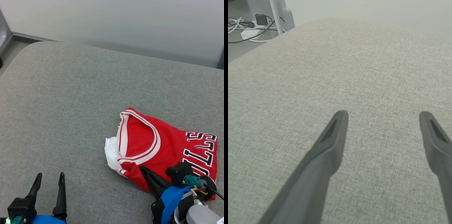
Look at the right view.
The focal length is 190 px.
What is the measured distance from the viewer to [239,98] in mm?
243

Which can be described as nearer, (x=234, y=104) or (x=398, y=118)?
(x=398, y=118)

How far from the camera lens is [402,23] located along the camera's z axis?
2.253 feet

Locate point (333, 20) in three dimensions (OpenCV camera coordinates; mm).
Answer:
(-17, -216, 450)

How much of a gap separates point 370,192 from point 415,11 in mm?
697

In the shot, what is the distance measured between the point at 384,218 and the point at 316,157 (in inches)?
3.39

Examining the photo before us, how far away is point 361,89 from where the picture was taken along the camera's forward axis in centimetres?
22.3

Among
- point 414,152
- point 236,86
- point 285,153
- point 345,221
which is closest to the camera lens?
point 345,221

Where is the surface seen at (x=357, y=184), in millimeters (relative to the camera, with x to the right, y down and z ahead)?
(13, 56, 149)

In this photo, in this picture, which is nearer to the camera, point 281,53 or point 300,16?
point 281,53

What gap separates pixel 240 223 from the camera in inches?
5.87

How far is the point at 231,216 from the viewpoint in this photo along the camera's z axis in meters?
0.153

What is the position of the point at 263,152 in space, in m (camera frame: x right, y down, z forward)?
(-0.064, 0.035, 0.184)

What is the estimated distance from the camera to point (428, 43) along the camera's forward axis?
0.313 meters

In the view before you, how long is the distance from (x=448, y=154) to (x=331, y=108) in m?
0.150

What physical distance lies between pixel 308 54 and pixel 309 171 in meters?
0.256

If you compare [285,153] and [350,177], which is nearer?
[350,177]

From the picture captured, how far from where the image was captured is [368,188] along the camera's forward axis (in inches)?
5.71

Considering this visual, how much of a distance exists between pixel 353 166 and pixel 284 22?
3.287 feet

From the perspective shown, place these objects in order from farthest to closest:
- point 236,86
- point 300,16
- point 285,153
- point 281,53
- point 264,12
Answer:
point 264,12, point 300,16, point 281,53, point 236,86, point 285,153

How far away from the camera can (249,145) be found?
0.628 feet

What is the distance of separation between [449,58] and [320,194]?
0.922ft

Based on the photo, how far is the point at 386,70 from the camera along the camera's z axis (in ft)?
0.808
